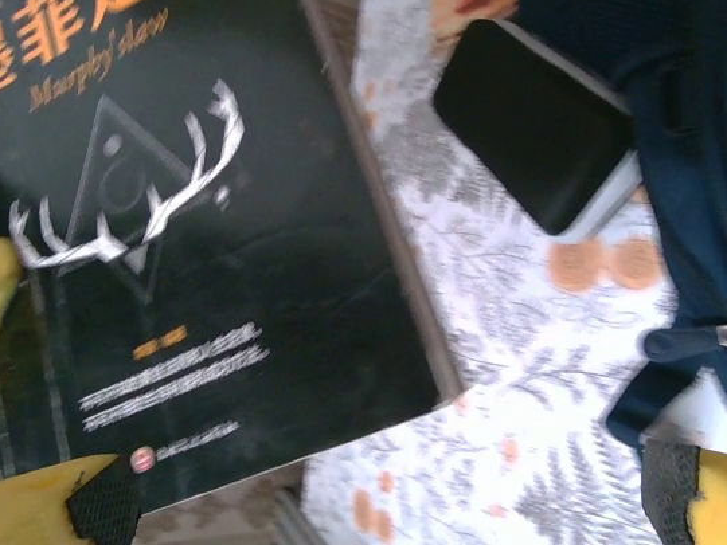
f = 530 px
Q1. As pictured, is the navy backpack at x=700, y=38 to the left or the right of the gripper fingers?
A1. right

Q2. For the dark book to reach the navy backpack at x=700, y=38, which vertical direction in the image does it need to move?
A2. up

Q3. In the wrist camera image, does the dark book need to be moved right or left to be at the navy backpack at x=700, y=38?
A3. right

Q4. Is it true that advancing the gripper 1 inch would make its fingertips undershoot the dark book? (yes/no)
A4. Yes

